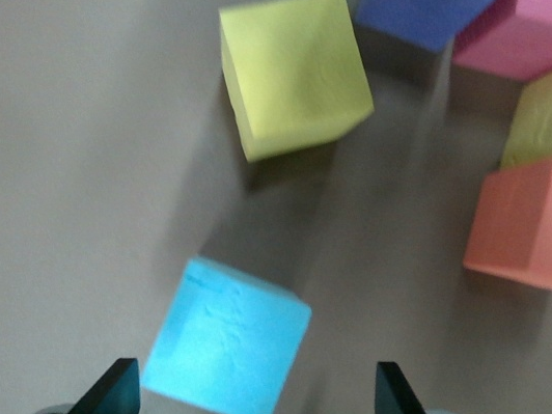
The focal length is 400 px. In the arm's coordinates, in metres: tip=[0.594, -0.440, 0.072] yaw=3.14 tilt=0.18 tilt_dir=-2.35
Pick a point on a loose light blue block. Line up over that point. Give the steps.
Loose light blue block: pixel (227, 342)
Going straight down, the gripper lands at: (255, 368)
Error right in the image: about -0.012 m
Error up in the image: about 0.012 m
Image right, in the arm's axes = (cos(yaw), sin(yaw)) = (cos(3.14), sin(3.14)) = (-1.000, 0.002)
Image up, in the arm's axes = (-sin(yaw), cos(yaw)) = (-0.002, -1.000)
Move = error right * image right + error up * image up = -0.012 * (-1.000, 0.002) + 0.012 * (-0.002, -1.000) = (0.012, -0.012) m
Goal = tip + move = (0.594, -0.440) + (0.012, -0.012) = (0.606, -0.452) m
Distance to move = sqrt(0.012^2 + (-0.012)^2) = 0.017 m
Lined up before the move (within 0.02 m)? 0.017 < 0.02, so yes
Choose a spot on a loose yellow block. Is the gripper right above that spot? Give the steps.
Loose yellow block: pixel (294, 72)
Going straight down, the gripper lands at: (255, 368)
Error right in the image: about 0.020 m
Error up in the image: about 0.135 m
Image right, in the arm's axes = (cos(yaw), sin(yaw)) = (cos(3.14), sin(3.14)) = (-1.000, 0.002)
Image up, in the arm's axes = (-sin(yaw), cos(yaw)) = (-0.002, -1.000)
Move = error right * image right + error up * image up = 0.020 * (-1.000, 0.002) + 0.135 * (-0.002, -1.000) = (-0.020, -0.135) m
Goal = tip + move = (0.594, -0.440) + (-0.020, -0.135) = (0.574, -0.575) m
Distance to move = sqrt((-0.020)^2 + (-0.135)^2) = 0.136 m
Lined up (within 0.02 m)? 0.136 >= 0.02, so no
